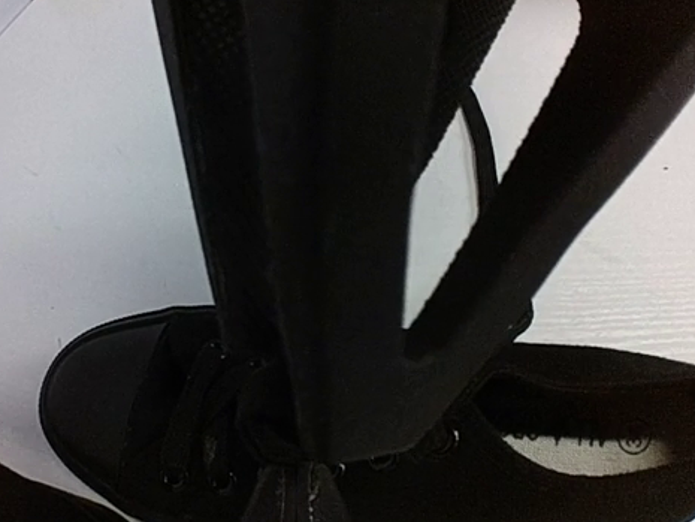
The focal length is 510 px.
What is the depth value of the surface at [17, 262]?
259 millimetres.
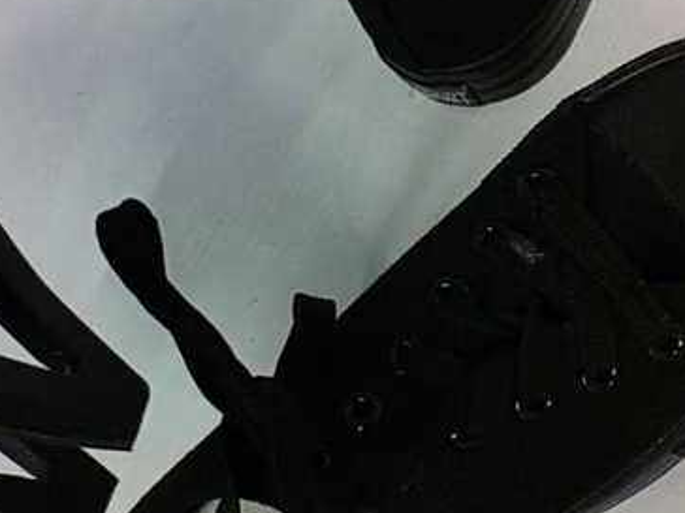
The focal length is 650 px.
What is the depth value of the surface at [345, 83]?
224 millimetres.
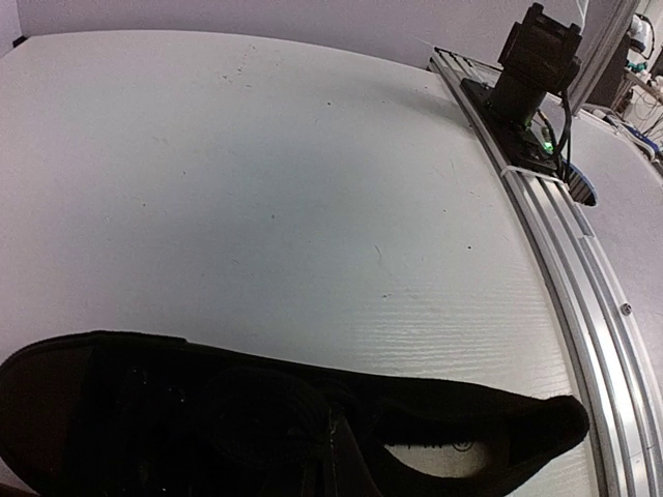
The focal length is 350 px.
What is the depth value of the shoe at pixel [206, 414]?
111 millimetres.
